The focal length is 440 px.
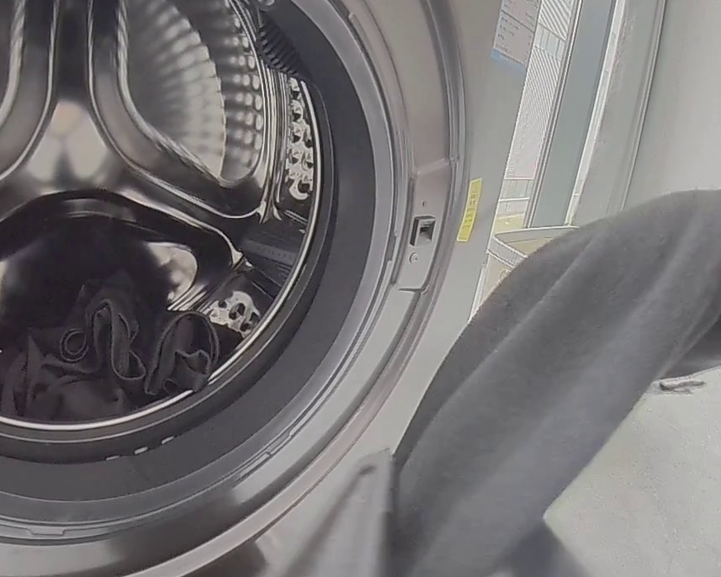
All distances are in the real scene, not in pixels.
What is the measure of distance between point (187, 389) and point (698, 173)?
2350 mm

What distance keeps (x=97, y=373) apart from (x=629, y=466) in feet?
2.879

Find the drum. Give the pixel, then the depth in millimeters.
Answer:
(64,135), 360 millimeters

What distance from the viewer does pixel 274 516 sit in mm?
330

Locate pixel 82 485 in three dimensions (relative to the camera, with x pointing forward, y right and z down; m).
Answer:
(0.234, -0.167, 0.121)

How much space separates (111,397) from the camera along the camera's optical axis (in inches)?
12.63

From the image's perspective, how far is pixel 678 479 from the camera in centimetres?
69.5

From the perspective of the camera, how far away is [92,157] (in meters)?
0.391

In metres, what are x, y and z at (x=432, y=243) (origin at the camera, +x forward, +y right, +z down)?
(0.339, 0.056, -0.035)

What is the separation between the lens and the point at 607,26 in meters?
1.484

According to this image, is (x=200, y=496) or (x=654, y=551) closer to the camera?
(x=200, y=496)

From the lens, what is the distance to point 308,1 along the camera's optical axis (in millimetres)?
182

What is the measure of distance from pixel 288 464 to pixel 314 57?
28.0 centimetres

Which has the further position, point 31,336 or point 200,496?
point 31,336

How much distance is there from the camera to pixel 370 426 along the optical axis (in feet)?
1.232

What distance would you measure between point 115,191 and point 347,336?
308mm

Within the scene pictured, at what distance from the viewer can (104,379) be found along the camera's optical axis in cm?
32.9
